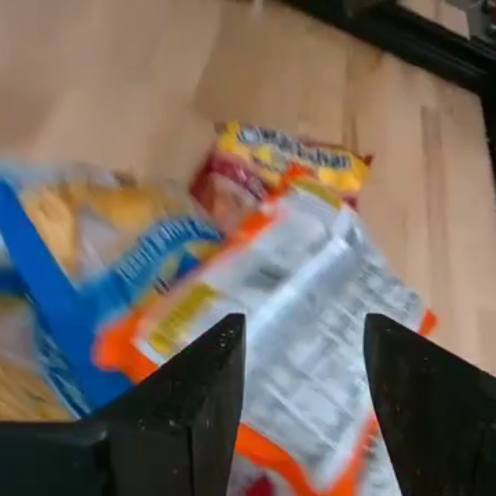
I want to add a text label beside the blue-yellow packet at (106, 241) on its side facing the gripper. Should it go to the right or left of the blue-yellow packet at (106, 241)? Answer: right
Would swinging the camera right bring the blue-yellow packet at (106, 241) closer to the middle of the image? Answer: no
